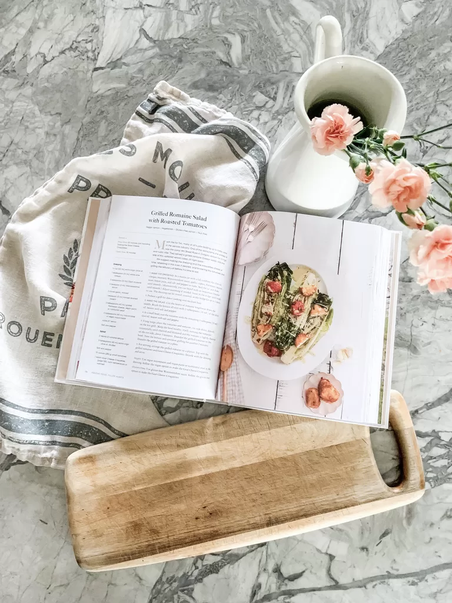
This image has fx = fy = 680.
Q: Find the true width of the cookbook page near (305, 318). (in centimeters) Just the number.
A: 19.4
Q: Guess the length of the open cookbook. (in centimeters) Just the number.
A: 40.6
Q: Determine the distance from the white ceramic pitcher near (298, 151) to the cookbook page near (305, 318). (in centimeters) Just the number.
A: 20.3
